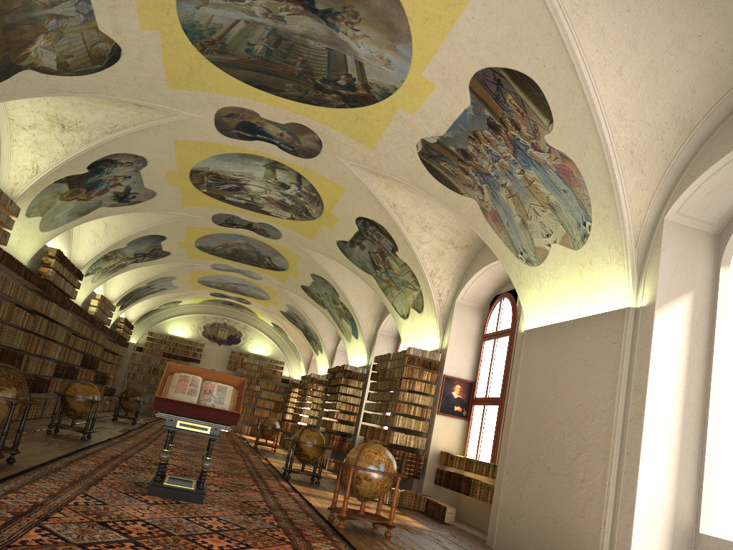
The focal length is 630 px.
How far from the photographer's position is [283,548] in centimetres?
743

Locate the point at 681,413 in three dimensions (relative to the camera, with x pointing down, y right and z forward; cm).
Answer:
(168, 421, 848)

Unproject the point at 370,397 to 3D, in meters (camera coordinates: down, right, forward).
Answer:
(3.25, 0.12, 18.74)

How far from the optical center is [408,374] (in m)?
15.8

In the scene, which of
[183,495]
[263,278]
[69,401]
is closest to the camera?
[183,495]

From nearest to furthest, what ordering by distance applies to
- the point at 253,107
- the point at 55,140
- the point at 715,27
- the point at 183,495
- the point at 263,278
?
1. the point at 715,27
2. the point at 183,495
3. the point at 253,107
4. the point at 55,140
5. the point at 263,278

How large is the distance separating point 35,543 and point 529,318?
353 inches

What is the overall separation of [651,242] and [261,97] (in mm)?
7761

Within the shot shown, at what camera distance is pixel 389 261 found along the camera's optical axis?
1780cm

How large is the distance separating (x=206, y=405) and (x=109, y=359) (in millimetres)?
24213

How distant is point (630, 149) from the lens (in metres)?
8.68

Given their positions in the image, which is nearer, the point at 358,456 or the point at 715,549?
the point at 715,549

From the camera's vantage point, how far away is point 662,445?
8337mm

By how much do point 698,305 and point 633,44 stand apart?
12.0 feet

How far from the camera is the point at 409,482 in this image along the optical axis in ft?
53.1

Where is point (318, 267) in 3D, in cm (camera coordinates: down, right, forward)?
(-73, -173, 2308)

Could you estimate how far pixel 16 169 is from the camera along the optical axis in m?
14.4

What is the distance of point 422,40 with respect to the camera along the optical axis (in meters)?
9.45

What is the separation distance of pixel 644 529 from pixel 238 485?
7.66m

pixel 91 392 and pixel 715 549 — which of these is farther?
pixel 91 392

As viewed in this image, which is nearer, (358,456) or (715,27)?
(715,27)

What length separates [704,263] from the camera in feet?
29.5

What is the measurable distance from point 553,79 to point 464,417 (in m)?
9.59
